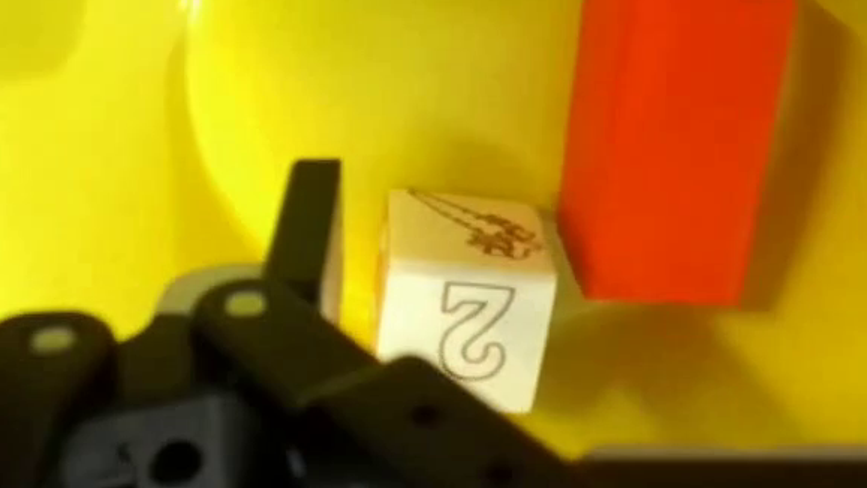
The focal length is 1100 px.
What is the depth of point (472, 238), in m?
0.202
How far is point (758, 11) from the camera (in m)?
0.176
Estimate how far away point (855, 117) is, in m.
0.207
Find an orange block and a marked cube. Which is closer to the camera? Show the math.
Orange block: at (685, 3), depth ≈ 17.6 cm
Marked cube: at (466, 246), depth ≈ 20.0 cm
Comparison: 17.6 < 20.0
Closer: orange block
